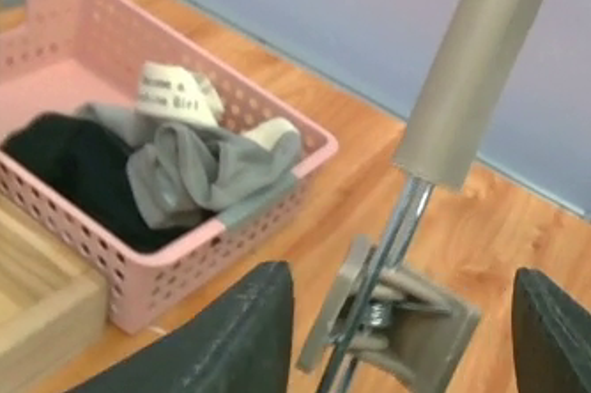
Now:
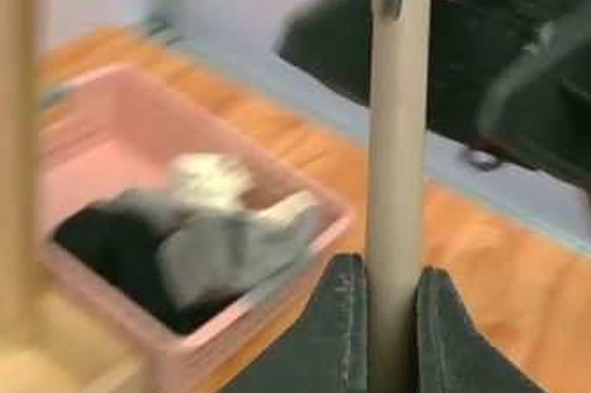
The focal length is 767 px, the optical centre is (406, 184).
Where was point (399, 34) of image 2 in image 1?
moved
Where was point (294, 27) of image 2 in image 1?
moved
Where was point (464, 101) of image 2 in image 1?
moved
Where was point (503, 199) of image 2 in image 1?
[486, 152]
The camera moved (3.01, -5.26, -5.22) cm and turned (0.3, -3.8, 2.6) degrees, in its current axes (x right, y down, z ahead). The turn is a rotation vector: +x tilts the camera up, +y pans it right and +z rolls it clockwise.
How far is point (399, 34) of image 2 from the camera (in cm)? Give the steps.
Match in image 1: it moved, so can't triangulate
Depth ≈ 12.6 cm
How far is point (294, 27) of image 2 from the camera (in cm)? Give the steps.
Match in image 1: it moved, so can't triangulate
Depth ≈ 22.7 cm
